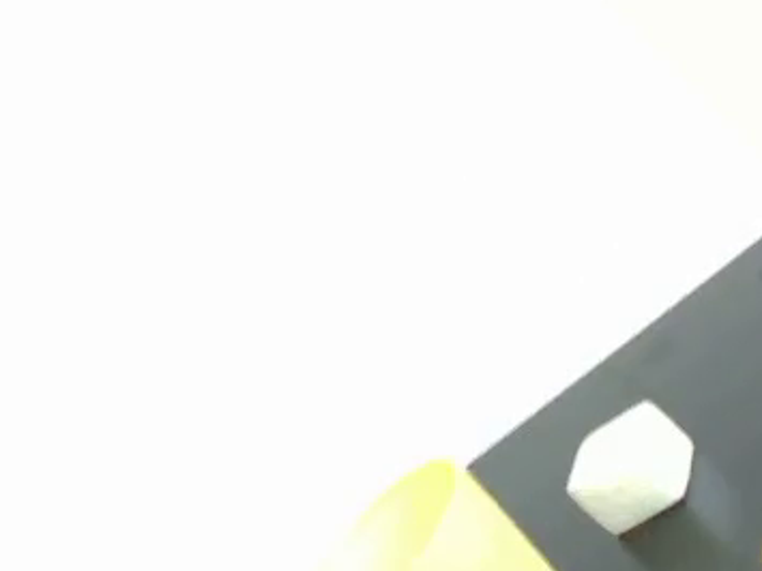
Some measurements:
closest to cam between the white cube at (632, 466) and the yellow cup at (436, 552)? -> the yellow cup
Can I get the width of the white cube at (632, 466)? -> 0.041 meters
